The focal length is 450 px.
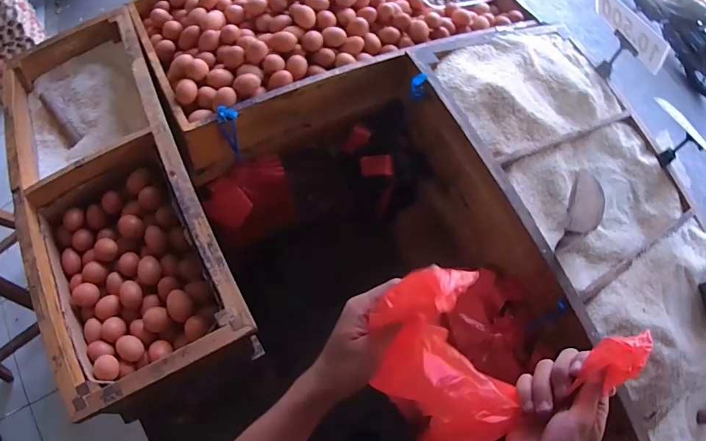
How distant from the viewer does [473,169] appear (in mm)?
861

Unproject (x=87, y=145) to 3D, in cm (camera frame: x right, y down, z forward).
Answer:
(-58.8, -18.1, 86.4)

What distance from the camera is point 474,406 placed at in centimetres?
33.6

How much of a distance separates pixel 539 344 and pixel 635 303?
22.8cm

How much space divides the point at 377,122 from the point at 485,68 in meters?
0.286

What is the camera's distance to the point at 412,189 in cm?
116.1

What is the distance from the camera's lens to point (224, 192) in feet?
3.069

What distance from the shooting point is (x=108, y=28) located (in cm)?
86.6

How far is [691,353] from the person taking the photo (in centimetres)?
67.4

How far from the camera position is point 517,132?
0.870 m

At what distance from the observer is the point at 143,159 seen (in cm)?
75.8

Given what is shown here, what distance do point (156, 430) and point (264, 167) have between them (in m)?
0.872

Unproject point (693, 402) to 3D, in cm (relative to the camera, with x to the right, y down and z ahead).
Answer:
(68.7, 34.8, 65.8)

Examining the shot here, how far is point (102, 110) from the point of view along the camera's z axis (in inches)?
35.10

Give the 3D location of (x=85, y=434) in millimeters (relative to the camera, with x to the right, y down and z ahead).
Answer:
(-960, 718, 1250)
